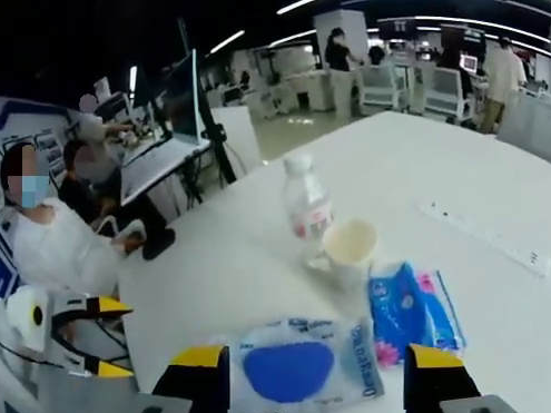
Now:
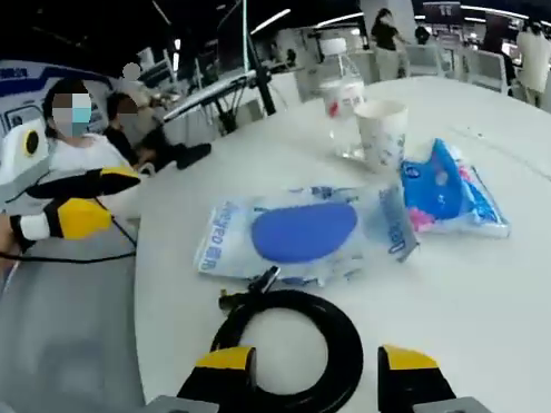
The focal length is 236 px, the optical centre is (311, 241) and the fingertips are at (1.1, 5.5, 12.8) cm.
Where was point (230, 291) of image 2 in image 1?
out of view
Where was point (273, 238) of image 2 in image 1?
[266, 378]
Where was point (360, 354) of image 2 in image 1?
out of view
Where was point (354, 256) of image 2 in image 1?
[336, 399]
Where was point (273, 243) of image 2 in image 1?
[267, 383]
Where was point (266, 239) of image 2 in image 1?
[261, 379]
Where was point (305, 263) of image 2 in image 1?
[298, 404]
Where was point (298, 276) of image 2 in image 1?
out of view
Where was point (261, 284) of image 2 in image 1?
out of view
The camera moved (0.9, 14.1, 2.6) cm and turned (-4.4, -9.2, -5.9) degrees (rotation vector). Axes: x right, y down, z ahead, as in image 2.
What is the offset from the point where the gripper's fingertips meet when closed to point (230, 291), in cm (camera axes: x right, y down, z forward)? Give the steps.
Match in image 1: out of view, so can't triangulate
Depth ≈ 20.9 cm
Right of the camera ≈ -7.6 cm
Down from the camera ≈ 4.7 cm
From the fingertips = (right, down, depth) - fingertips = (-7.6, 4.7, 20.9) - (1.1, 5.5, 12.8) = (-8.7, -0.8, 8.1) cm
Would closing now pinch that exact spot? no
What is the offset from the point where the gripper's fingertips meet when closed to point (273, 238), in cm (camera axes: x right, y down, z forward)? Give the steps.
Match in image 1: (266, 378)
Lens distortion: too large to triangulate
Depth ≈ 22.7 cm
Right of the camera = (x - centre x) · depth / focal length = (273 - 311) · 22.7 / 236 = -3.7 cm
Down from the camera = (y - centre y) · depth / focal length = (238 - 241) · 22.7 / 236 = -0.3 cm
From the fingertips = (right, down, depth) - fingertips = (-3.7, -0.3, 22.7) - (1.1, 5.5, 12.8) = (-4.8, -5.8, 9.9) cm
Would closing now pinch that exact spot? no
